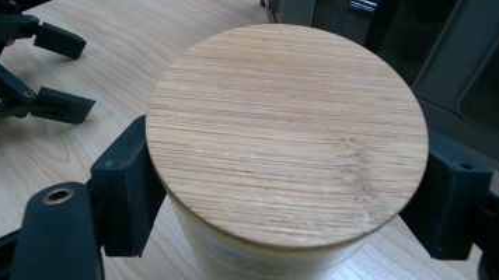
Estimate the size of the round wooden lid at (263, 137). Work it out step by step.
Real span ≈ 5.5 cm
Endpoints: (147, 137), (426, 137)
Apparent span = 426 − 147 = 279 px
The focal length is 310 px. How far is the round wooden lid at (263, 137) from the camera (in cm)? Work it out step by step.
Distance from the camera = focal length × real span ÷ apparent span = 310 × 5.5 ÷ 279 = 6.1 cm
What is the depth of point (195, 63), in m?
0.07
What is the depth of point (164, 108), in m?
0.06
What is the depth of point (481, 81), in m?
0.17
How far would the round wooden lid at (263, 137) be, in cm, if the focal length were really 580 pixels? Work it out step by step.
Distance from the camera = focal length × real span ÷ apparent span = 580 × 5.5 ÷ 279 = 11.4 cm
